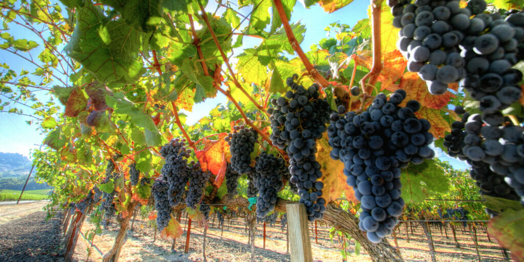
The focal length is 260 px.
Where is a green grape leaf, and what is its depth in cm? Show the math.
Location: (422, 181)
Endpoints: (401, 189), (444, 173)
Span in the image = √((444 − 401)² + (189 − 173)²) = 46 px
Physical span ≈ 6.4 cm
Distance from the camera = focal length × physical span ÷ span in the image = 260 × 6.4 ÷ 46 = 36.2 cm
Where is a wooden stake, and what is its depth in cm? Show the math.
Location: (188, 237)
Endpoints: (186, 253), (190, 217)
Span in the image = √((190 − 186)² + (253 − 217)²) = 36 px
Physical span ≈ 45.0 cm
Distance from the camera = focal length × physical span ÷ span in the image = 260 × 45.0 ÷ 36 = 325.0 cm
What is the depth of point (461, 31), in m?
0.225
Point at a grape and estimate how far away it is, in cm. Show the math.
Location: (379, 154)
Endpoints: (373, 235), (385, 95)
Span in the image = √((385 − 373)² + (235 − 95)²) = 141 px
Physical span ≈ 15.1 cm
Distance from the camera = focal length × physical span ÷ span in the image = 260 × 15.1 ÷ 141 = 27.8 cm
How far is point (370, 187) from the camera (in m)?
0.274
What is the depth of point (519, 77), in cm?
20.9
